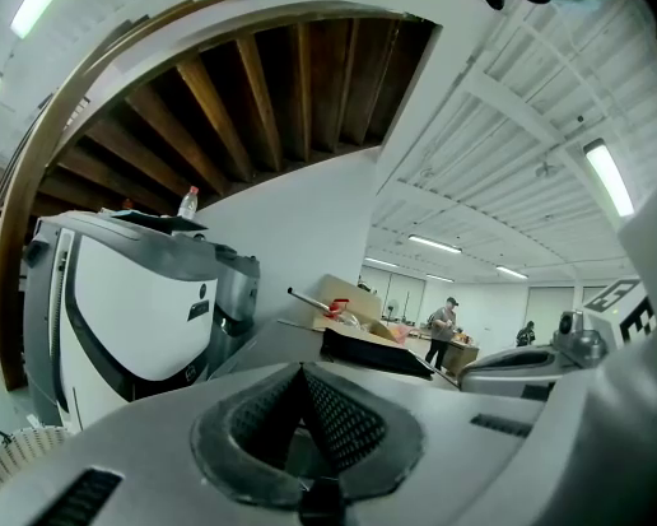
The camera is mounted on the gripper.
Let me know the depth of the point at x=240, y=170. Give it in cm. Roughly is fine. 132 cm
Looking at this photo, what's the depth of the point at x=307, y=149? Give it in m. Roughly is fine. 1.46 m
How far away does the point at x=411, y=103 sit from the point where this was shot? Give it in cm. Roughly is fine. 115 cm
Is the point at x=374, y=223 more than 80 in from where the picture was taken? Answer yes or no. yes
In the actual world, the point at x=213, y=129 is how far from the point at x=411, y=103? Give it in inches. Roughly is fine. 54 in
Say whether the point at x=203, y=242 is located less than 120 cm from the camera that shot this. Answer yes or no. yes
